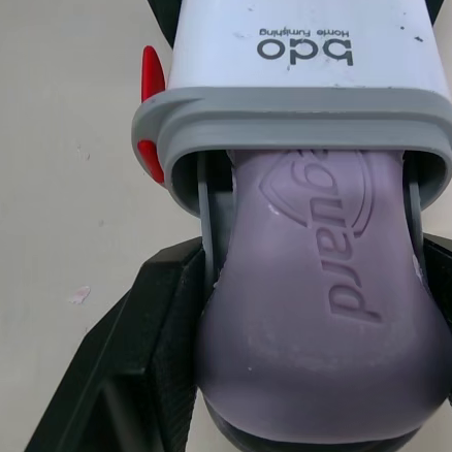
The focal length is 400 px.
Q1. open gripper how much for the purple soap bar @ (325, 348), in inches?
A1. 1.6 inches.

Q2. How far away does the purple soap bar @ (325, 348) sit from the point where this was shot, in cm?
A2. 6.8 centimetres.

